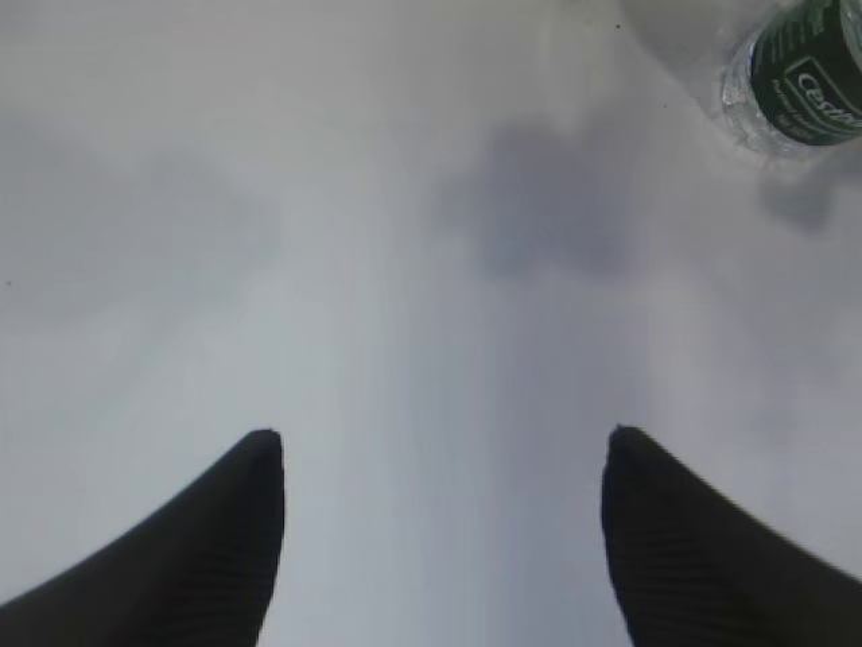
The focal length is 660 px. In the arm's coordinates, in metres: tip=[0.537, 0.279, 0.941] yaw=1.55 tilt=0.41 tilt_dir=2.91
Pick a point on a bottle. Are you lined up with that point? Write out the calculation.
Bottle: at (806, 69)
Spot straight below the gripper: (402, 388)
Offset right in the picture ≈ 0.141 m
Offset up in the picture ≈ 0.120 m
Picture right, in the arm's axes = (cos(yaw), sin(yaw)) = (cos(1.55), sin(1.55)) = (0.021, 1.000)
Picture up, in the arm's axes = (-sin(yaw), cos(yaw)) = (-1.000, 0.021)
Move = offset right · picture right + offset up · picture up = 0.141 · (0.021, 1.000) + 0.120 · (-1.000, 0.021) = (-0.117, 0.144) m
Target = tip + move = (0.537, 0.279) + (-0.117, 0.144) = (0.420, 0.423) m
Length of the move = √((-0.117)² + 0.144²) = 0.186 m
Lined up (within 0.02 m)? 0.186 ≥ 0.02, so no
